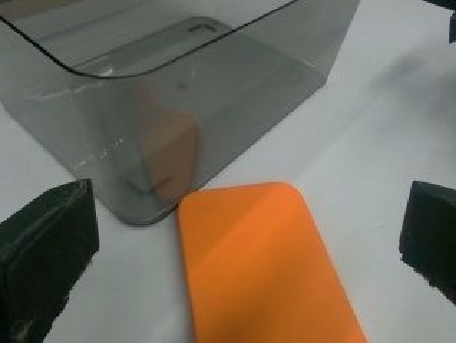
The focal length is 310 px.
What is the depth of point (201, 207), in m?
0.176
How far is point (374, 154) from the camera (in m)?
0.231
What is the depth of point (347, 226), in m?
0.190
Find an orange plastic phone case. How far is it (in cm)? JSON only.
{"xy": [268, 297], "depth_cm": 14.7}
